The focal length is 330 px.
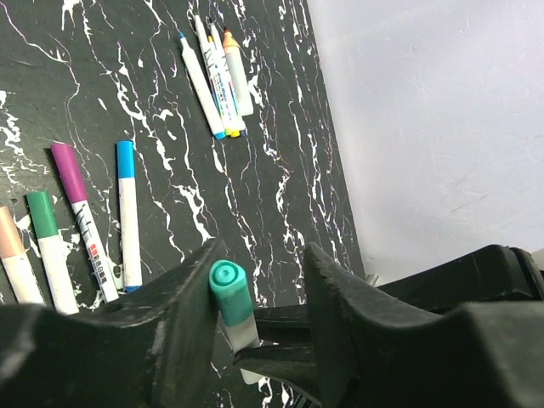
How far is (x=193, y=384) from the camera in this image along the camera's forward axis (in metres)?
0.096

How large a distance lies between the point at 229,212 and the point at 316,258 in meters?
0.263

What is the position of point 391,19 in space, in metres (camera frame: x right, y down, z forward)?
(0.218, -0.325, 0.573)

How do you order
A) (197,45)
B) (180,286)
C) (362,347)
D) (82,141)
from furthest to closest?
(197,45), (82,141), (180,286), (362,347)

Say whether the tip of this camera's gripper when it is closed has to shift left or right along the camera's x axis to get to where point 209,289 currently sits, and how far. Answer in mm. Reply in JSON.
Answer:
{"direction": "left", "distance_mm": 18}

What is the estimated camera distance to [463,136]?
569 millimetres

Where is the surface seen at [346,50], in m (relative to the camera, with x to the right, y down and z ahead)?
(0.151, -0.293, 0.624)

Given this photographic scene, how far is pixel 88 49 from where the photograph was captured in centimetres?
25.7

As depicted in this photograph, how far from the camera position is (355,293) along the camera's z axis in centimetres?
8.7

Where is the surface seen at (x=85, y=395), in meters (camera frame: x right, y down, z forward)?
(-0.025, 0.026, 0.046)

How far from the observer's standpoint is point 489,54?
519 mm

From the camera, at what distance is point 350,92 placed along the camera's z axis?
25.29 inches

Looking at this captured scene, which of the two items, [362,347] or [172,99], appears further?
[172,99]

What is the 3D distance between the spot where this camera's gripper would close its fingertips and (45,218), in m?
0.155

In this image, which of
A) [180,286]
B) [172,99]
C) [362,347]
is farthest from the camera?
[172,99]

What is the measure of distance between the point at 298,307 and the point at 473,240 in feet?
1.916

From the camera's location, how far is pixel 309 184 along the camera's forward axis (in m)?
0.539

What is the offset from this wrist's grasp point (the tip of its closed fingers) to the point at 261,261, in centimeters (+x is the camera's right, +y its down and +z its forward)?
(-0.4, 4.9, 26.6)

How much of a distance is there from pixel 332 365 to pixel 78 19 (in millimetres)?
296

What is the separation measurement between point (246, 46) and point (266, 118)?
9.5 centimetres

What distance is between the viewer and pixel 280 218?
45.9 centimetres

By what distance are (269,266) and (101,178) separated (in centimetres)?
23.8

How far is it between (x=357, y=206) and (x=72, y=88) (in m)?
0.562

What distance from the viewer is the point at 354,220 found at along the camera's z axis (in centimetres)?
69.0

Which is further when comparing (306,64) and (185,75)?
(306,64)

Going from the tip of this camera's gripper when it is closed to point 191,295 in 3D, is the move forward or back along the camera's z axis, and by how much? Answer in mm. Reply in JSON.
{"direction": "back", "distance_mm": 57}

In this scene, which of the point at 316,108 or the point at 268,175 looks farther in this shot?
the point at 316,108
